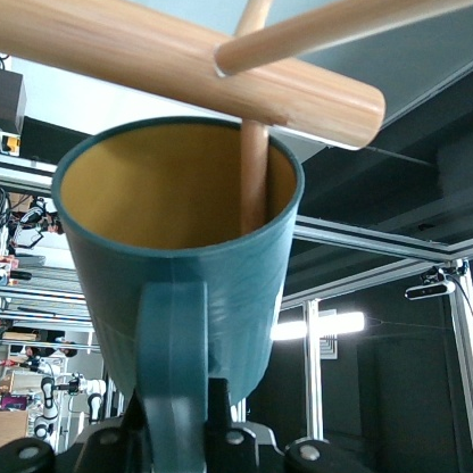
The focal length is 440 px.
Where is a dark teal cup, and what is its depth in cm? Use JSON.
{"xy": [181, 290], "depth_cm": 11.5}
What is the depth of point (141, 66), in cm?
13.2
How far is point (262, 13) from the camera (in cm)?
15.7
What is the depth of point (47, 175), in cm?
74.7
